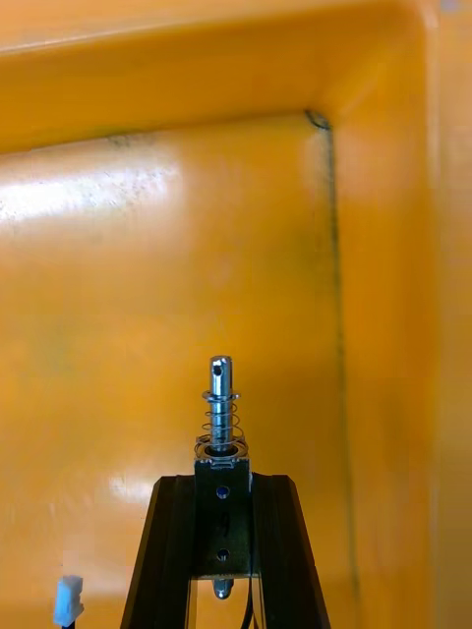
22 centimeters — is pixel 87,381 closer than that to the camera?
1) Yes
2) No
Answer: 1) Yes
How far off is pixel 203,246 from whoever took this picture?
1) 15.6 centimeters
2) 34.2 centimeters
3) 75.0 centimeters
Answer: 1) 15.6 centimeters
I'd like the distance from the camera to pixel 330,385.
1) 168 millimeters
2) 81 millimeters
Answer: 1) 168 millimeters
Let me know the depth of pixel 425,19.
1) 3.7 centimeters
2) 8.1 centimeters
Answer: 2) 8.1 centimeters
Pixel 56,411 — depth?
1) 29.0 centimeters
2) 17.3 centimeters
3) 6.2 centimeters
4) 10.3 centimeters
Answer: 2) 17.3 centimeters
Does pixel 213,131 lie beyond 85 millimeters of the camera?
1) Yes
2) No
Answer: 1) Yes
